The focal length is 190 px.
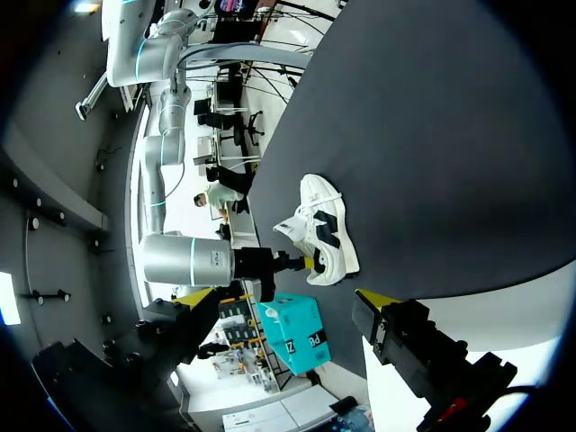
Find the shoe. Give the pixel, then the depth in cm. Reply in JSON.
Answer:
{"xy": [323, 229], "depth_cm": 42.6}

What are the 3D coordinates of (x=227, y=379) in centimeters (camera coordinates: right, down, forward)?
(-113.3, 306.3, 259.2)

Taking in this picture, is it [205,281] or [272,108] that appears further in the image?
[272,108]

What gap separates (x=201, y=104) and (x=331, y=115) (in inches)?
192.79

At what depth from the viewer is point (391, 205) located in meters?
0.320

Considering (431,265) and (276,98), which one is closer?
(431,265)

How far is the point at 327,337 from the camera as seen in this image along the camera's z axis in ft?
1.997

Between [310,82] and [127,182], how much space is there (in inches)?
147.57

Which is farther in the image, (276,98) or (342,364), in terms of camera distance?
(276,98)

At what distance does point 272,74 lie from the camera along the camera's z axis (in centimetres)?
238.0

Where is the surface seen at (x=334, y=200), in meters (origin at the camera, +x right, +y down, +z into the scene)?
(0.115, -0.049, 0.439)

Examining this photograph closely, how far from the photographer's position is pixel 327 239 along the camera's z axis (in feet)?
1.375

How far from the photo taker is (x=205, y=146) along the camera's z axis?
3.762 metres

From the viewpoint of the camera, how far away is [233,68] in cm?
324.7

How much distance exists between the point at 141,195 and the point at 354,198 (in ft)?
13.139

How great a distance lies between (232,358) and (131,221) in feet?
10.105

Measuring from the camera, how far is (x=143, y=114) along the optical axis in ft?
9.797

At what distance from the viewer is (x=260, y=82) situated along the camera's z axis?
113.87 inches
